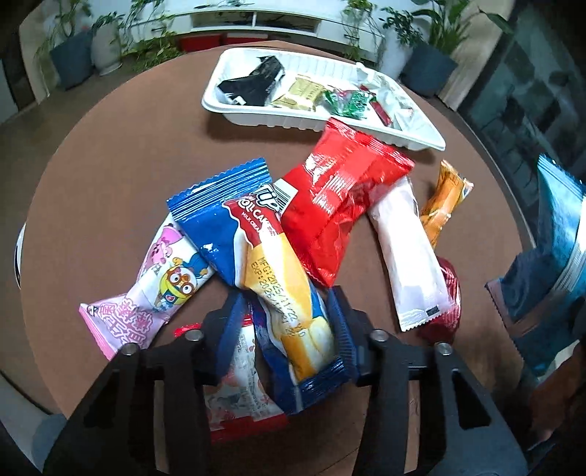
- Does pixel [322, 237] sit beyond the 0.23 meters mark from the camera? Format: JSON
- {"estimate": false}
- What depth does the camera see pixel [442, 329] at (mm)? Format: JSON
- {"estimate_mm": 134}
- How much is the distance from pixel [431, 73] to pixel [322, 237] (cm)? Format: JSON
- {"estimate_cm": 213.8}
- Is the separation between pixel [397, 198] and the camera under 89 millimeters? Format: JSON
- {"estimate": false}
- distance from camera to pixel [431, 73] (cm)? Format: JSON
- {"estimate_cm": 125.5}
